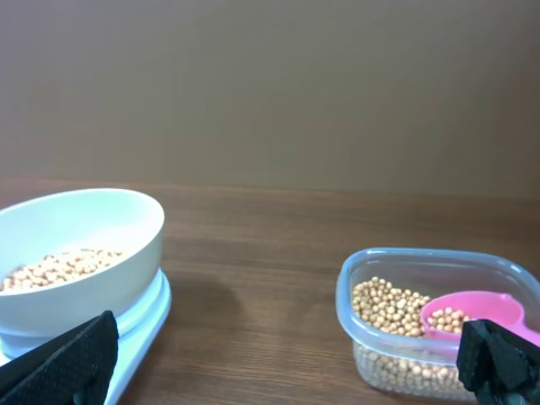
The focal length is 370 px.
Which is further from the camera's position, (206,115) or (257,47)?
(206,115)

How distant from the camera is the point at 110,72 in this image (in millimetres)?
604

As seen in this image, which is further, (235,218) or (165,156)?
(165,156)

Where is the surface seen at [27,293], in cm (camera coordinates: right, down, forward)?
(-15.7, 5.9, 24.7)

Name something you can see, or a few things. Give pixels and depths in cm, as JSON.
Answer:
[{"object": "bowl", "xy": [84, 293], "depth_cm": 26.7}, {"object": "tub", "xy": [405, 354], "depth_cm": 23.0}]

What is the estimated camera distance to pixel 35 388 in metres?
0.07

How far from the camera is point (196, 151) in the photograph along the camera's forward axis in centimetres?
64.0

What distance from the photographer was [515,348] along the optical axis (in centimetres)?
7.3

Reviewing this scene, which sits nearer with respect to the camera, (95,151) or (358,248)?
(358,248)

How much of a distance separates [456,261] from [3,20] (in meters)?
0.73

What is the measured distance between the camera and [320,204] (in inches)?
22.94

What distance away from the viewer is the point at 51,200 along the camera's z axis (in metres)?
0.38

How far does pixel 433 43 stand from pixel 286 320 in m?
0.43

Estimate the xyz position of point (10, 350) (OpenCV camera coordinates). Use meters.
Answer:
(-0.201, 0.115, 0.295)

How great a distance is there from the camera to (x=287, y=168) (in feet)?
2.05

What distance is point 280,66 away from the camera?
21.83 inches

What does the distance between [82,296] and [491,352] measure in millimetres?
264

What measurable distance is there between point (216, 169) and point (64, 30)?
0.32 metres
